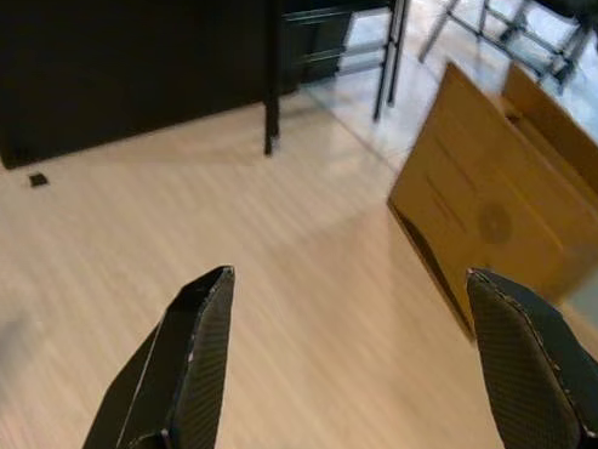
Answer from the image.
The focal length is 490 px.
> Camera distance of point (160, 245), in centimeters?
102.2
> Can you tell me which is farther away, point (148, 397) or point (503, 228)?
point (503, 228)
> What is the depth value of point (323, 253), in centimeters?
109.6
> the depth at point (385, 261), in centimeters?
111.5
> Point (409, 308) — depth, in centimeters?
105.2
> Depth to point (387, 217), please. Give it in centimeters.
120.0
